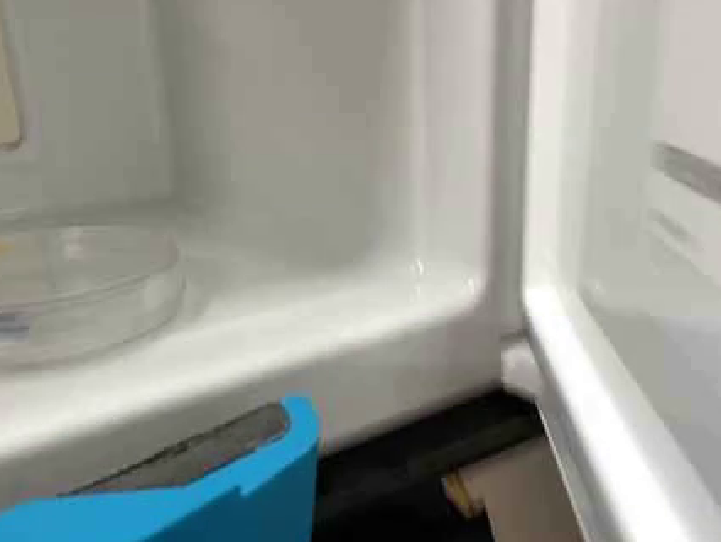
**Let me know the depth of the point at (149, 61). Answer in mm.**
446 mm

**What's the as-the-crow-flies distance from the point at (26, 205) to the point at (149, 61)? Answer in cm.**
11.1 cm

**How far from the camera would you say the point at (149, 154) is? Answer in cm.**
46.2 cm

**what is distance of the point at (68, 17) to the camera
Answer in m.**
0.421 m

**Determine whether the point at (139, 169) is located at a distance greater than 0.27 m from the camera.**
Yes

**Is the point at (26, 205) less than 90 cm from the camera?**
Yes

